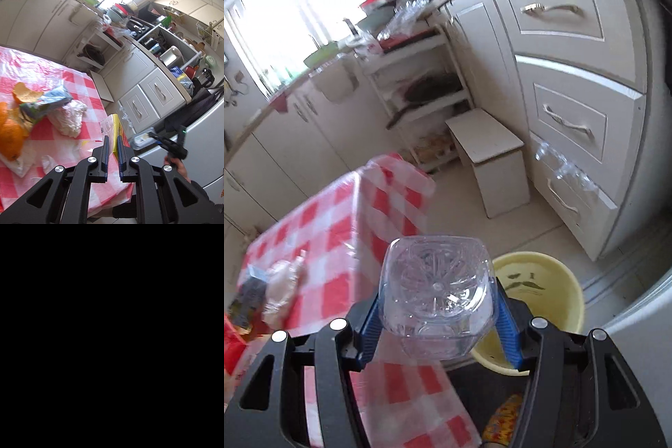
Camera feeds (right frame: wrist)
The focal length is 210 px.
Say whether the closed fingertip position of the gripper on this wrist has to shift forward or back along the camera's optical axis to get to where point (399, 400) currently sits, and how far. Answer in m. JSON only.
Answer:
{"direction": "forward", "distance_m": 0.054}

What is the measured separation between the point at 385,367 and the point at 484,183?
561mm

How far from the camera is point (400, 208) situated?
49.4 centimetres

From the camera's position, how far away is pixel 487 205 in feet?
2.325

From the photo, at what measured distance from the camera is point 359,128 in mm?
971

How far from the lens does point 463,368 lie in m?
0.473

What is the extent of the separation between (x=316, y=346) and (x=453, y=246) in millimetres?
78

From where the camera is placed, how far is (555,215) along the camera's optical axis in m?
0.672

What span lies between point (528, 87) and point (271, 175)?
1.392 meters

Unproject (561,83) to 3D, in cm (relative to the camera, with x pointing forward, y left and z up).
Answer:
(28.3, -21.0, 25.8)

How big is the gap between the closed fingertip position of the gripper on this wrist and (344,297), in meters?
0.160

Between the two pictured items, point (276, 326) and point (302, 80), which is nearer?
point (276, 326)

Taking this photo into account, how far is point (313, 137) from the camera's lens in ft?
2.998

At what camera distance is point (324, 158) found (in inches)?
40.32

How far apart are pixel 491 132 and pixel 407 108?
1.293 feet

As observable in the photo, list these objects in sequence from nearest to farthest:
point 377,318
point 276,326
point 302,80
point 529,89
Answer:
1. point 377,318
2. point 276,326
3. point 529,89
4. point 302,80

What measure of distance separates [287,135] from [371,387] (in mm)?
1234

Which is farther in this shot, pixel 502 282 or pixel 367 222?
pixel 502 282

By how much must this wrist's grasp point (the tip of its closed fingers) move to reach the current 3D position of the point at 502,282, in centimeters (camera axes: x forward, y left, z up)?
(29.7, -11.8, -8.0)

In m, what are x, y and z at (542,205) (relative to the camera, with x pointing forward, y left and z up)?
(0.711, -0.344, 0.066)

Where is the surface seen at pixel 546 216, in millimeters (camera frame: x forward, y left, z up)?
(686, -342, 30)

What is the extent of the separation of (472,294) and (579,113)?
1.242 ft

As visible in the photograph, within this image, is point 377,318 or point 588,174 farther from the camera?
point 588,174

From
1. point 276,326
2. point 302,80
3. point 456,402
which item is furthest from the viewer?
point 302,80

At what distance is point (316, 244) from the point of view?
0.313 metres

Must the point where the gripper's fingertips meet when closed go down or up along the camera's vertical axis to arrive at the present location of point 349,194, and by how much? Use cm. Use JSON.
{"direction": "up", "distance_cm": 9.5}

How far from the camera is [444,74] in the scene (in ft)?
2.638
